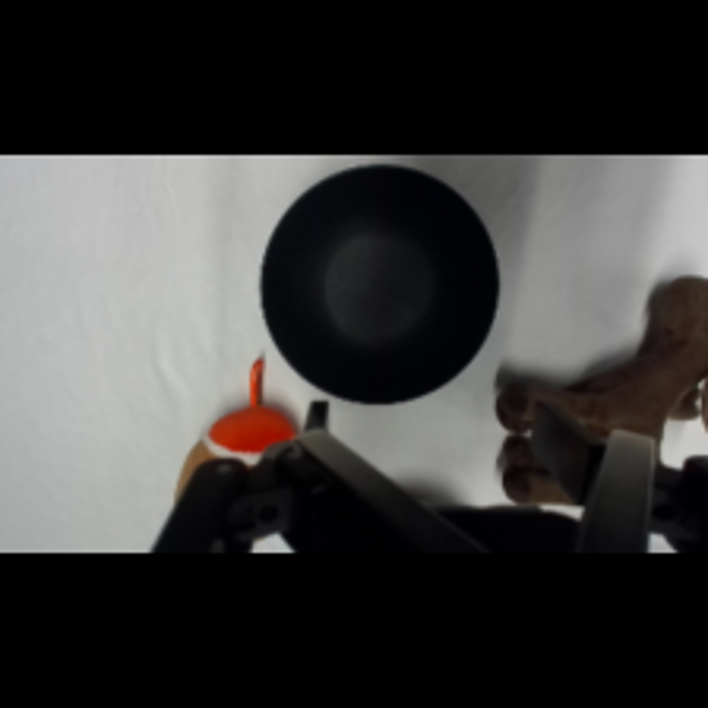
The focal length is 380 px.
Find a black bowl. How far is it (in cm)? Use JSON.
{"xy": [380, 282], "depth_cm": 33.7}
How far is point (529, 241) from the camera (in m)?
0.327
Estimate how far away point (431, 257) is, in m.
0.327
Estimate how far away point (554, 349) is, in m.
0.345
